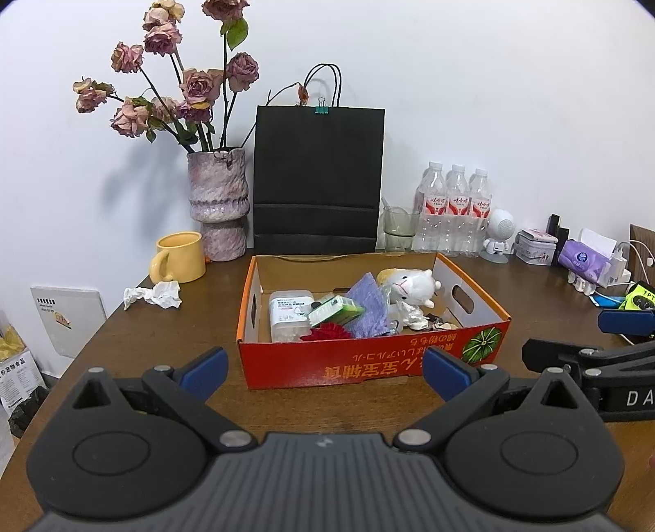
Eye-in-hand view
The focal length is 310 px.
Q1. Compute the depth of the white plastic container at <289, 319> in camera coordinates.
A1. 38.3 cm.

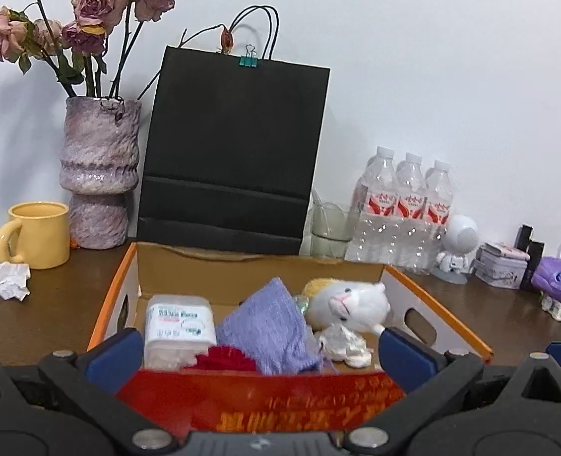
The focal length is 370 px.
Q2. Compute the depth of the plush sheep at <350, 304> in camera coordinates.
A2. 33.7 cm.

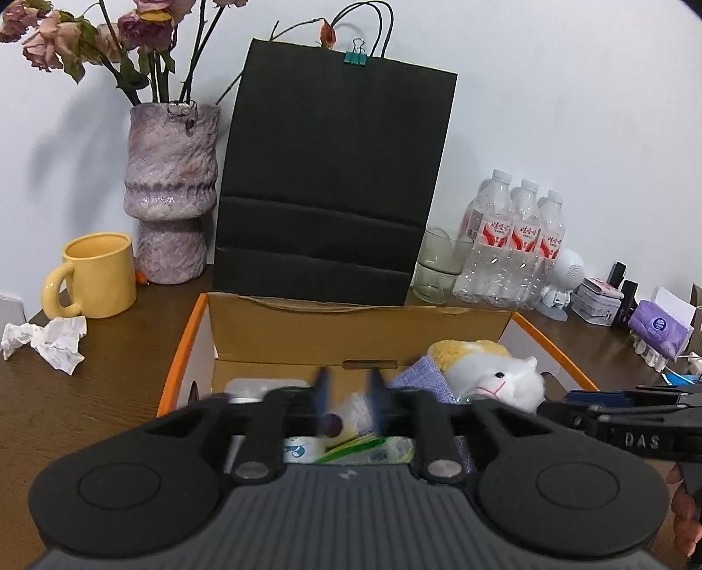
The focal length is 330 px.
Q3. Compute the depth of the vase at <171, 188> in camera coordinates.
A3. 34.1 cm.

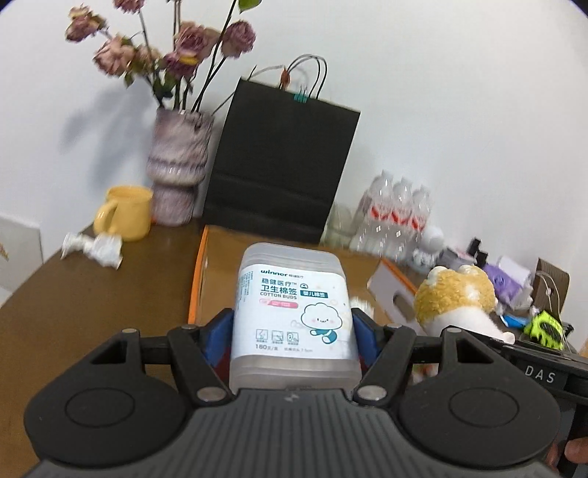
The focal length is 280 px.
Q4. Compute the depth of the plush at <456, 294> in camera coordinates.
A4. 20.3 cm.

